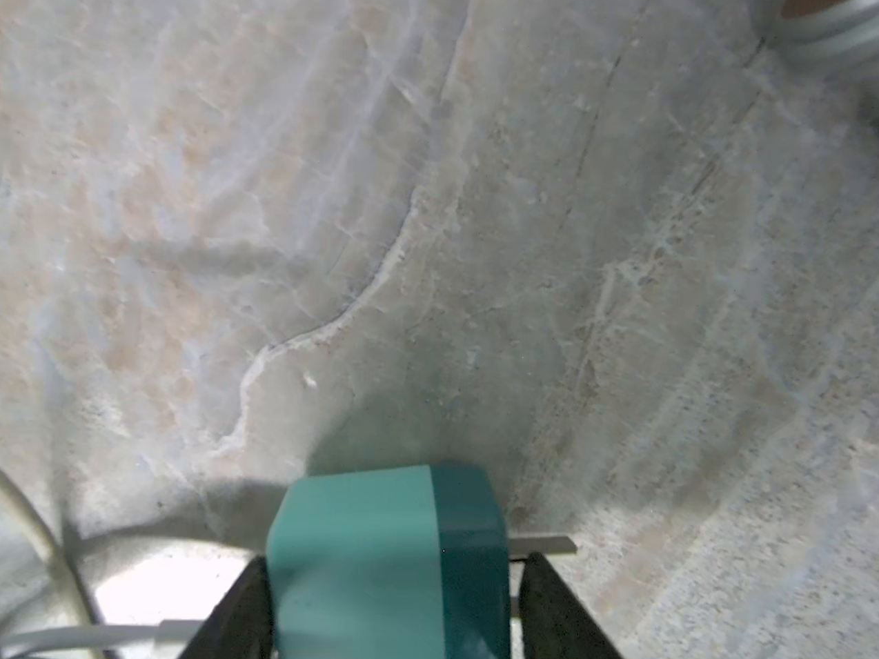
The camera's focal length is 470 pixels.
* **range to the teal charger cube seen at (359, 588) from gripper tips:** 1.3 centimeters
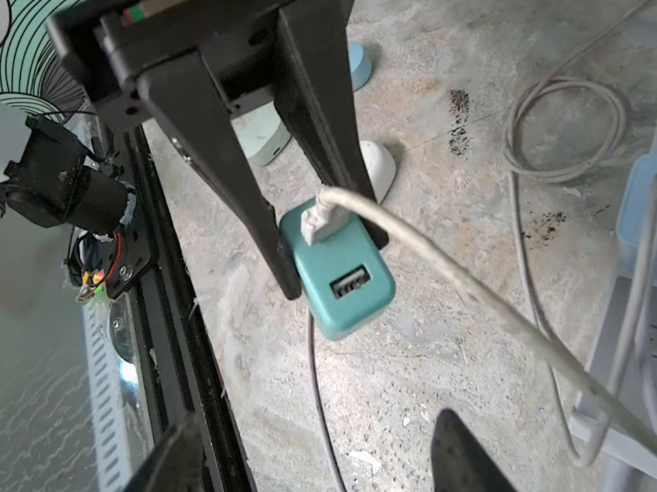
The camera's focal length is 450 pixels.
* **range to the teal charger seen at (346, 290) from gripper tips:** 5.1 centimeters
